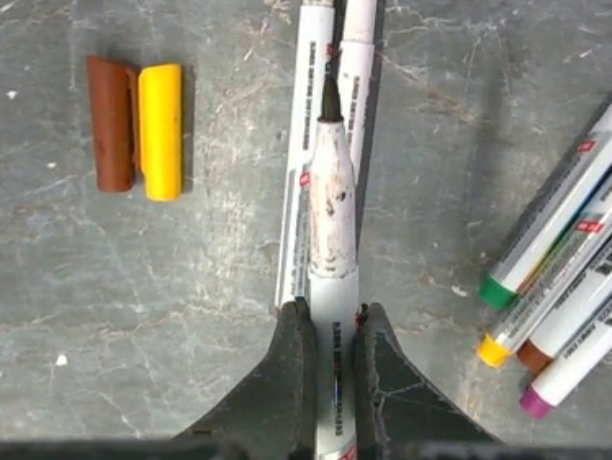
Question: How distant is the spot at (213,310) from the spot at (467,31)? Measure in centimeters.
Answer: About 12.1 centimeters.

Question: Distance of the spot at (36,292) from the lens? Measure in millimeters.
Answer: 237 millimeters, roughly.

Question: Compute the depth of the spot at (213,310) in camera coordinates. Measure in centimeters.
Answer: It's 22.2 centimeters away.

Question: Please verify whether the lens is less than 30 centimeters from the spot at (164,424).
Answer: yes

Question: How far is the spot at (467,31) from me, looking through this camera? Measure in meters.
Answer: Roughly 0.180 meters.

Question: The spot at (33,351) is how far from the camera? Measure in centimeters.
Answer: Roughly 24.4 centimeters.

